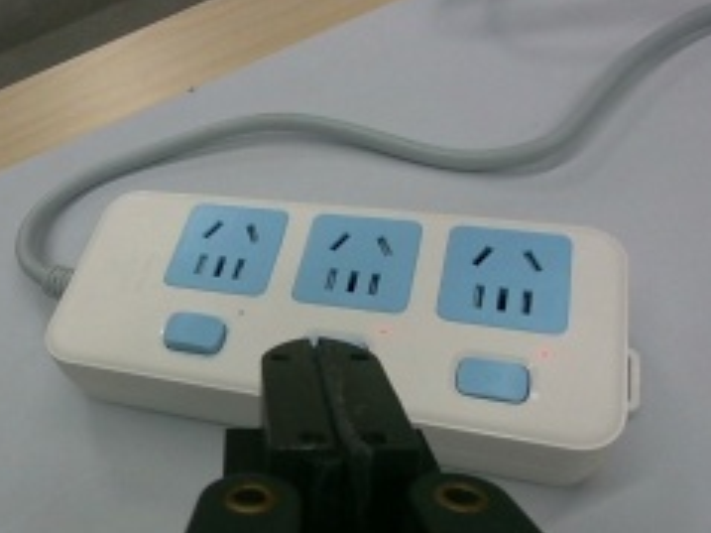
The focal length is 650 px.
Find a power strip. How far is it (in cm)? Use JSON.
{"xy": [483, 302], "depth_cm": 17.8}
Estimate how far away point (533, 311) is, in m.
0.174
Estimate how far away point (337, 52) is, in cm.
29.3
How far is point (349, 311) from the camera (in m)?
0.185
